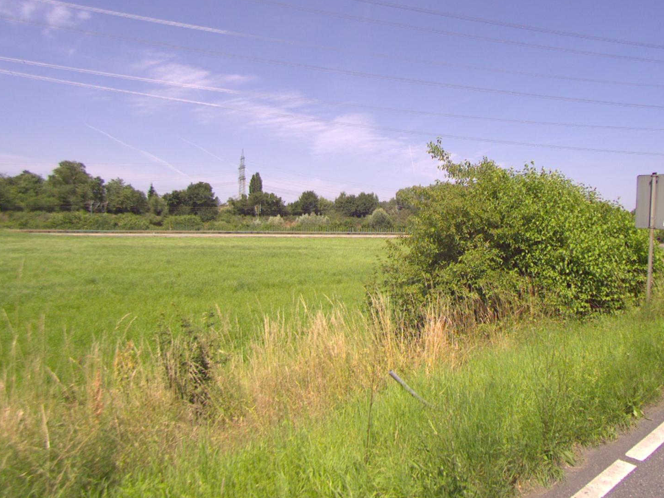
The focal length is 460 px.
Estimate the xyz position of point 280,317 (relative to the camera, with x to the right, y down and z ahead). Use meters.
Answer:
(-1.58, 2.02, 14.28)

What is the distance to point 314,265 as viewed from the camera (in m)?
33.1

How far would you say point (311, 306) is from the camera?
54.0ft

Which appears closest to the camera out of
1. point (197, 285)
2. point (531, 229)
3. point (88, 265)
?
point (531, 229)

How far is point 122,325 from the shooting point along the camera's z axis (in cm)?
1314

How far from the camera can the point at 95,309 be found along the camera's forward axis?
1573 cm

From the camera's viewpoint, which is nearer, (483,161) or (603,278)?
(603,278)

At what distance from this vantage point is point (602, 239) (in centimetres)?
1001

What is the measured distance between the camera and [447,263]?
8.72 meters

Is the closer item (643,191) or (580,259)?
(643,191)

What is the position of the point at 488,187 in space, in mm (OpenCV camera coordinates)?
(3536, -1347, 10067)

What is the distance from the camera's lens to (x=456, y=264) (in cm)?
856

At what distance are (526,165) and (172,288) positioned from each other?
1506 centimetres

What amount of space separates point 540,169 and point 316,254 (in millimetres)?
34290

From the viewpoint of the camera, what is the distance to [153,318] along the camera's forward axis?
562 inches

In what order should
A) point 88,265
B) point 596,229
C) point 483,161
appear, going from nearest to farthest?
point 596,229, point 483,161, point 88,265

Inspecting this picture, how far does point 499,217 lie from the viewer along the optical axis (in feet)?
28.2

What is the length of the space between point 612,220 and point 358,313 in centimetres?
830

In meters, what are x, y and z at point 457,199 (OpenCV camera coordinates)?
(2.37, -0.88, 8.42)

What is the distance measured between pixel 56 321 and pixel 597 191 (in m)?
15.6

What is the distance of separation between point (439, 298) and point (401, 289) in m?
0.72

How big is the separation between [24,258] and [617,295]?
36.7 meters

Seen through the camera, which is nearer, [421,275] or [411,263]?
[421,275]
